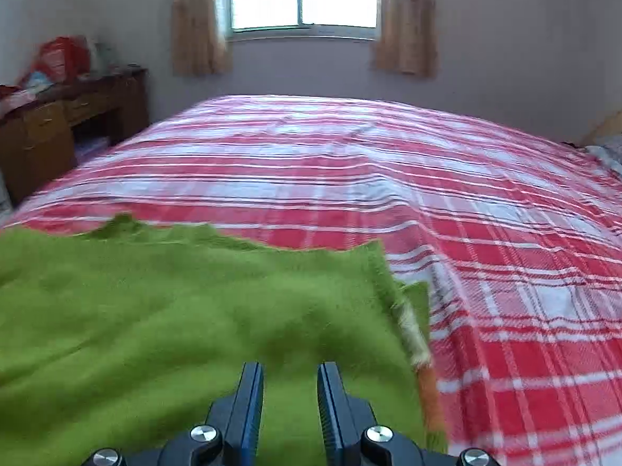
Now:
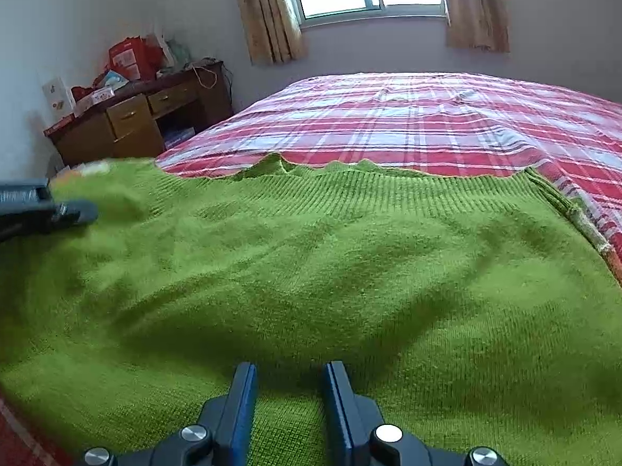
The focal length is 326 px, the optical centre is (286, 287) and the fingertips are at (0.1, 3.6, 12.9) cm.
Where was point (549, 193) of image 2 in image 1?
[380, 279]
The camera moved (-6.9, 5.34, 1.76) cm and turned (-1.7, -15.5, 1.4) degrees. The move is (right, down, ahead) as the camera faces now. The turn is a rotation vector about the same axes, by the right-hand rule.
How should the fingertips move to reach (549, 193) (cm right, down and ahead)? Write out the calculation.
Match in image 1: (380, 279)
Lens distortion: too large to triangulate
Depth by eye ≈ 16.6 cm
Right of the camera ≈ 18.6 cm
Down from the camera ≈ -6.7 cm
Offset = (right, down, depth) - fingertips = (18.6, -6.7, 16.6) - (0.1, 3.6, 12.9) = (18.5, -10.3, 3.7) cm
Between the fingers? no
